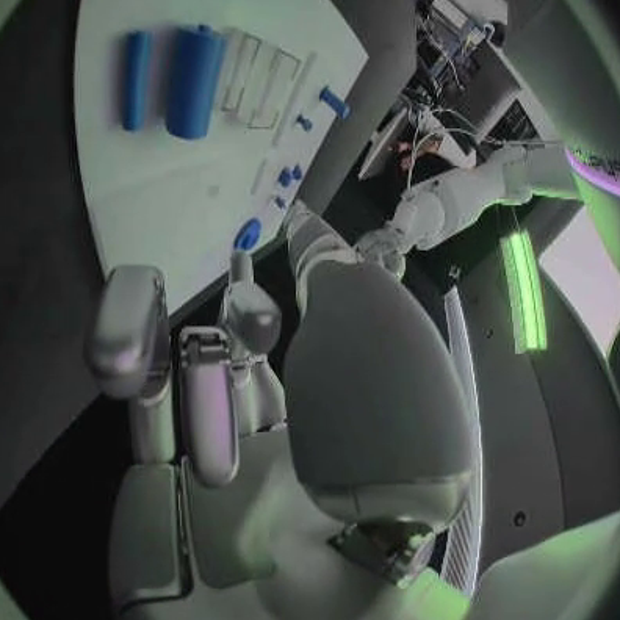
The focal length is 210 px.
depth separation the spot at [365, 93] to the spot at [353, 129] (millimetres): 96
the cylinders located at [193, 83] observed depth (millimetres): 78
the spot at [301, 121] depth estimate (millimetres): 233
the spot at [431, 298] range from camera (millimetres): 2623
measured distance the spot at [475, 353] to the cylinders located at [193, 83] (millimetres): 2752
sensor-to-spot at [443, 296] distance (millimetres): 2972
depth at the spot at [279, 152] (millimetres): 263
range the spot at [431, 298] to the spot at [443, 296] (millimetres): 580
